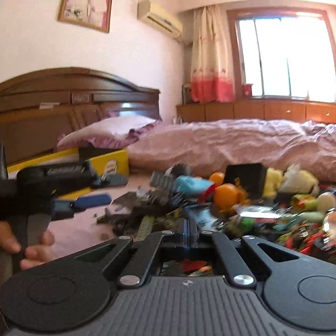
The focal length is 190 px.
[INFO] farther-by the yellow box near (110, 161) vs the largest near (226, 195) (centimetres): 28.6
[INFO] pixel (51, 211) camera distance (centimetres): 19.8
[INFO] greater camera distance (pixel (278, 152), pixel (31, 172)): pixel (278, 152)
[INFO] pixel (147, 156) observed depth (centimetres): 63.1
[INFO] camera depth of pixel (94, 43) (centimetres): 137.3
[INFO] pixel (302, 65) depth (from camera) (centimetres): 197.8
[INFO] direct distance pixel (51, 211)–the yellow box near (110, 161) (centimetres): 39.1
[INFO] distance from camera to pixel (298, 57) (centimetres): 196.1
